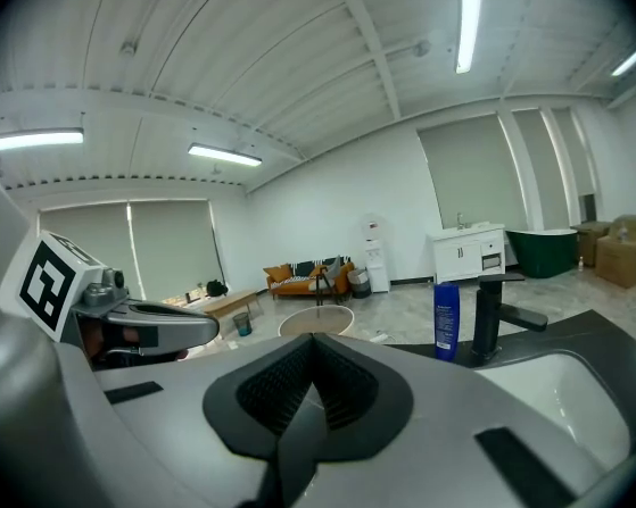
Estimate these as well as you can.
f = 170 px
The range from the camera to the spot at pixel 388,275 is 2.84 m.
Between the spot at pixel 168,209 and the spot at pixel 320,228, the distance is 3.07 m.
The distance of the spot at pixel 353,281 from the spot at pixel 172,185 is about 3.80 m.
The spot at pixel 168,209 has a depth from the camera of 2.68 m.
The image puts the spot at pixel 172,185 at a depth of 2.58 m.
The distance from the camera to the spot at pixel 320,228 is 3.33 m.
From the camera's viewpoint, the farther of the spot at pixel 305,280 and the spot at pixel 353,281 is the spot at pixel 305,280.
